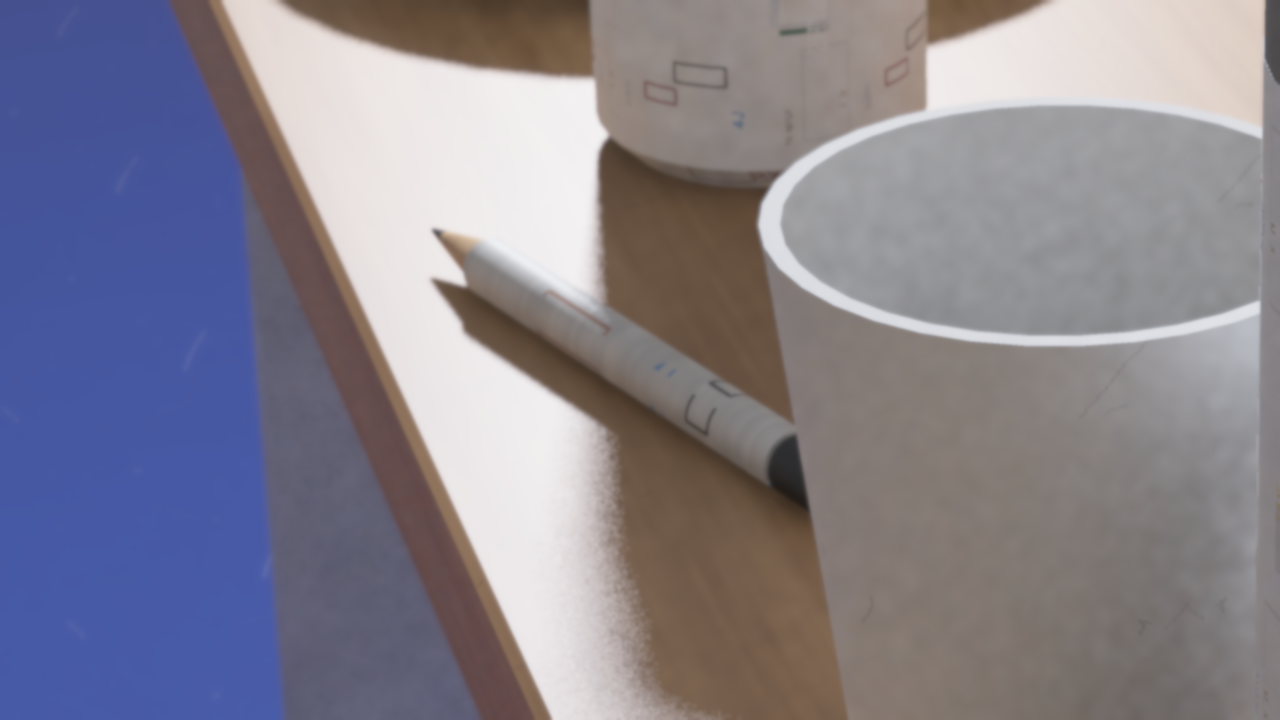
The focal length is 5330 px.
- Which is closer: point x=1151, y=674, the pen at x=633, y=360? Use a full sentence.
- Comparing point x=1151, y=674 with the pen at x=633, y=360, the nearer to the camera is point x=1151, y=674.
- I need the actual distance from point x=103, y=99 to the pen at x=633, y=360, not the on-screen one. Use a full sentence.
- Point x=103, y=99 and the pen at x=633, y=360 are 255.2 cm apart.
- How far is it from point x=764, y=233 over to point x=284, y=589? Use a full sentence.
- Point x=764, y=233 and point x=284, y=589 are 174.6 cm apart.
- distance camera point x=764, y=233
Use a full sentence.
- From where the picture was taken, point x=764, y=233 is about 76.0 cm away.
- If I drew a straight line from point x=1151, y=674 to point x=1080, y=510, how long would it be? Use a full sentence.
- The distance of point x=1151, y=674 from point x=1080, y=510 is about 3.2 cm.
